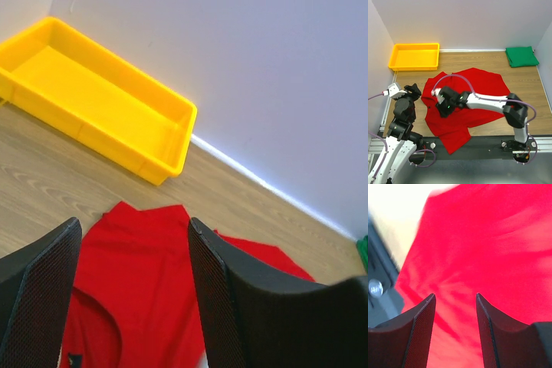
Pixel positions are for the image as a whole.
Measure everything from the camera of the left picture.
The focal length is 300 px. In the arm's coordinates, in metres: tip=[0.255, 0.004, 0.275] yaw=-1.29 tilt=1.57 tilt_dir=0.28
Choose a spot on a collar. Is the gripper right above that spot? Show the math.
Collar: pixel (133, 226)
Where the gripper would land: (35, 340)
Offset right in the picture ≈ 0.112 m
Offset up in the picture ≈ 0.179 m
Picture right, in the arm's axes = (cos(yaw), sin(yaw)) = (cos(-1.29), sin(-1.29)) = (0.277, -0.961)
Picture up, in the arm's axes = (-sin(yaw), cos(yaw)) = (0.961, 0.277)
Move = offset right × picture right + offset up × picture up = 0.112 × (0.277, -0.961) + 0.179 × (0.961, 0.277) = (0.203, -0.058) m
Target = tip + move = (0.255, 0.004) + (0.203, -0.058) = (0.458, -0.054) m
Length of the move = √(0.203² + (-0.058)²) = 0.211 m
Lined up (within 0.02 m)? 0.211 ≥ 0.02, so no
